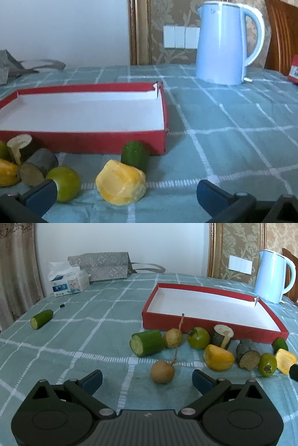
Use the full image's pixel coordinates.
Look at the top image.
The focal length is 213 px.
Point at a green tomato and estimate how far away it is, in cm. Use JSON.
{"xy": [65, 183], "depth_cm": 18.7}
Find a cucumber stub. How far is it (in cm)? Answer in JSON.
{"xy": [134, 154], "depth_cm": 22.1}
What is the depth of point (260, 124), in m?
0.325
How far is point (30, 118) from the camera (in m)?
0.368
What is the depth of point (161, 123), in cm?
32.8
